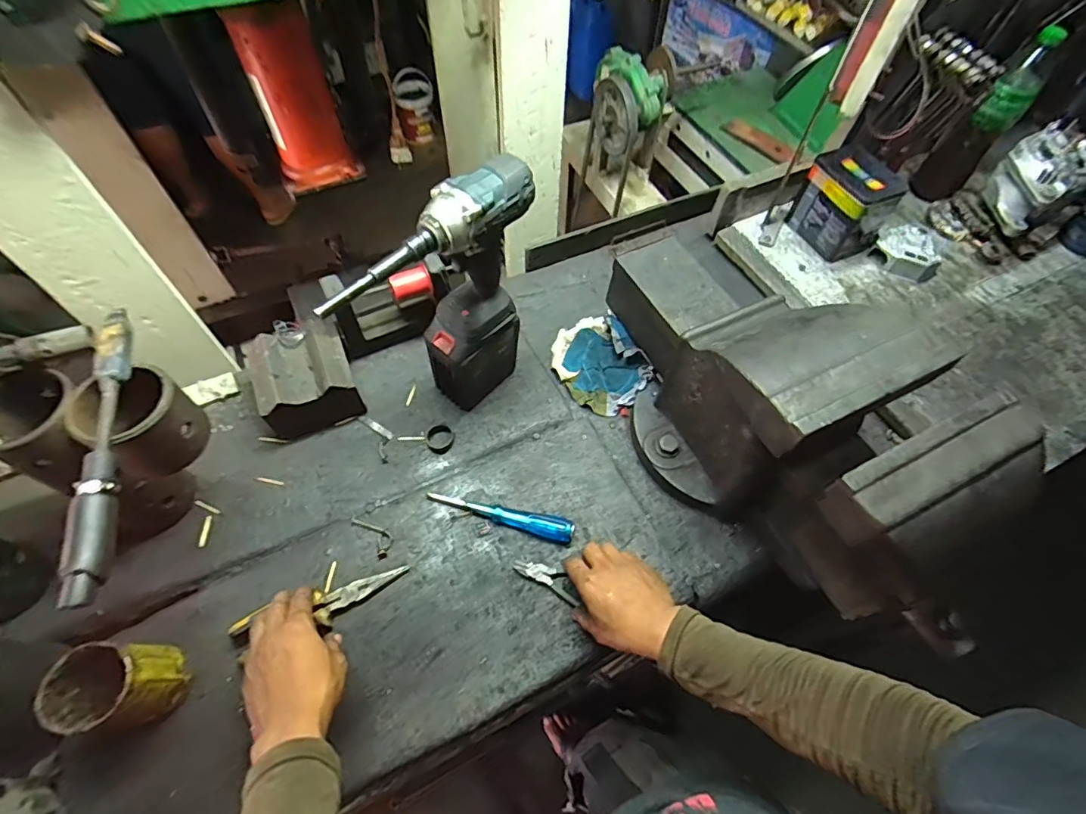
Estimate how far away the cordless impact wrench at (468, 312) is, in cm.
62.0
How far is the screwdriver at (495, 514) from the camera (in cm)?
66.2
